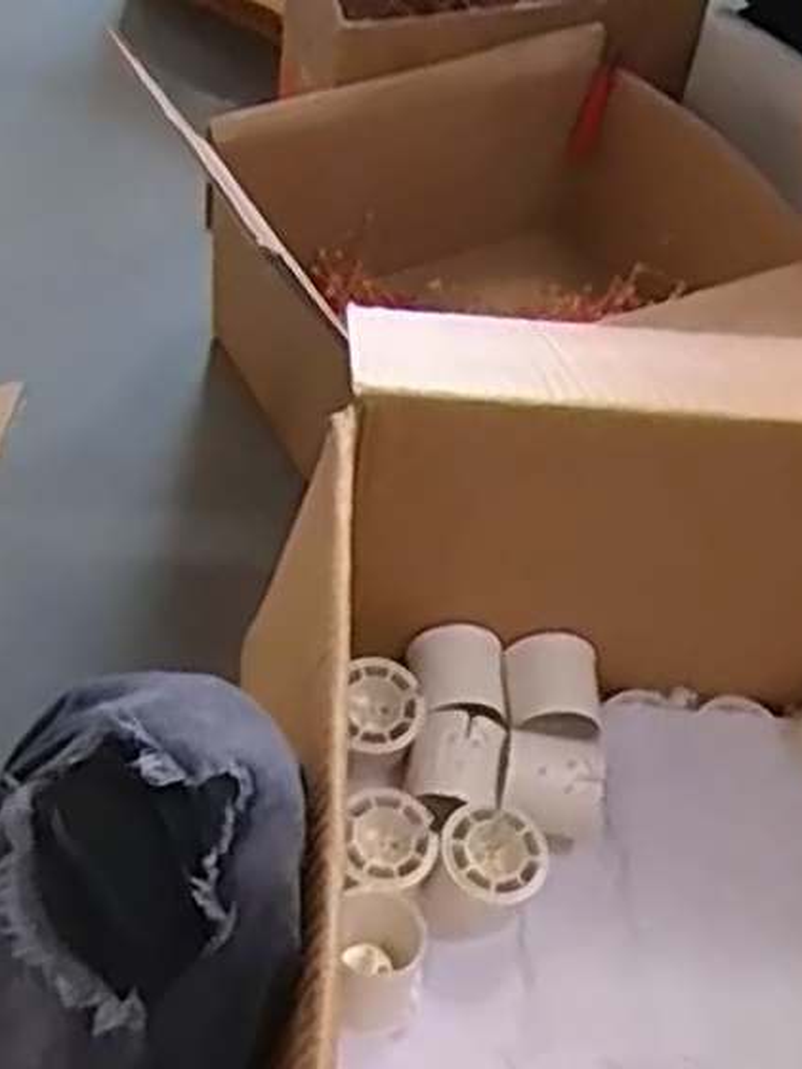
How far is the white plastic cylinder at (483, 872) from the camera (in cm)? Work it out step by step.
Edge pixels: (477, 804), (477, 937)
Actual size ≈ 6.9 cm
Apparent size = 937 - 804 = 133 px
Focal length ≈ 1310 px
Distance from the camera = focal length * actual size / apparent size = 1310 * 6.9 / 133 = 68.0 cm
